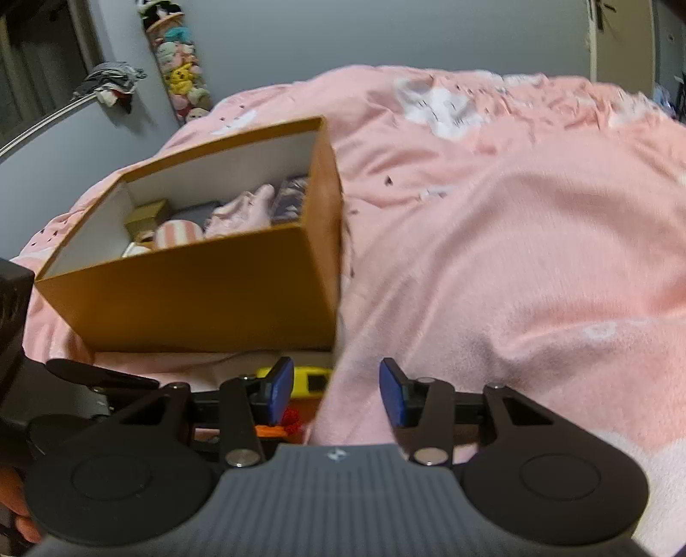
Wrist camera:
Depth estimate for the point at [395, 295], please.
Depth: 0.166 m.
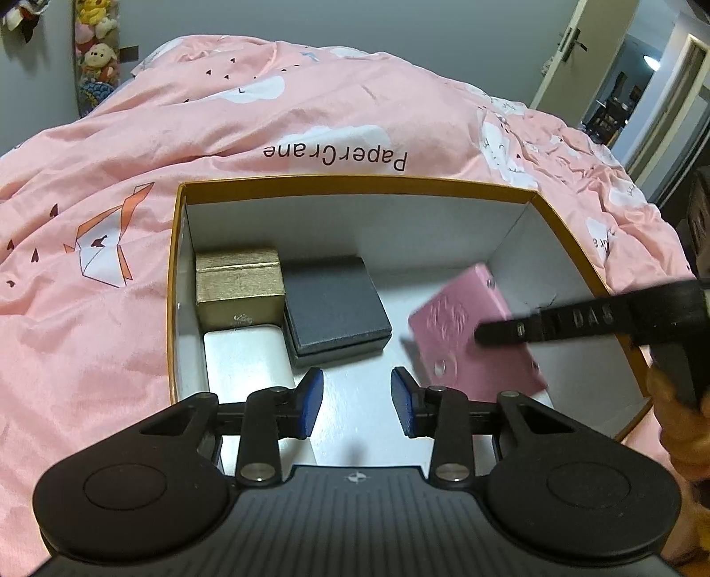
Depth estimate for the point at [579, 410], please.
Depth: 0.236 m.
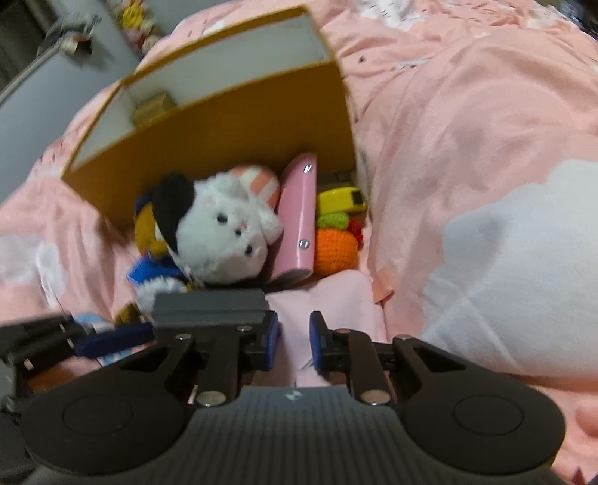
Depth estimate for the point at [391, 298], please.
Depth: 0.166 m.
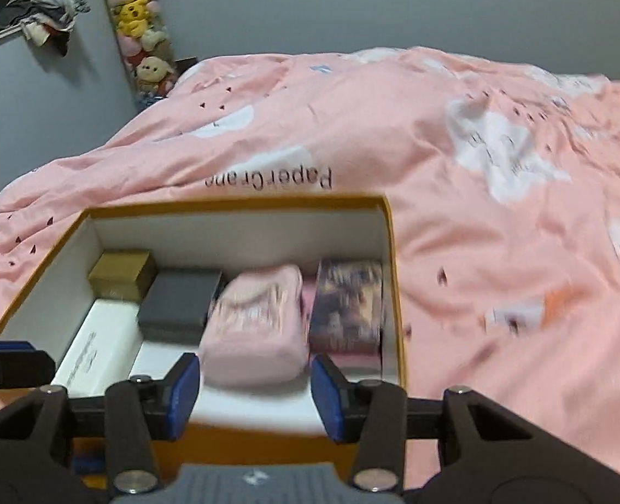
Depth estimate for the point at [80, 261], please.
Depth: 0.364 m.
